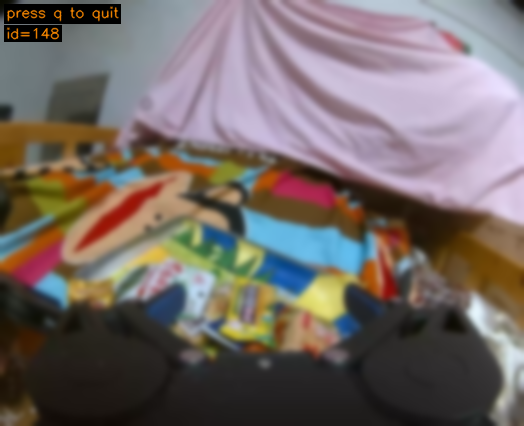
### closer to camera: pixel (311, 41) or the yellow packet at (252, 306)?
The yellow packet at (252, 306)

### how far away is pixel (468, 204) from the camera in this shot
About 41.6 cm

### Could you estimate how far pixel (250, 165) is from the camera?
About 58.9 cm

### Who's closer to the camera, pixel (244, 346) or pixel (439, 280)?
Pixel (244, 346)

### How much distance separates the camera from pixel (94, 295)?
About 21.9 cm

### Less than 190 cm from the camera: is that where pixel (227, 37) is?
Yep

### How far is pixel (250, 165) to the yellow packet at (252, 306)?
About 40.3 cm

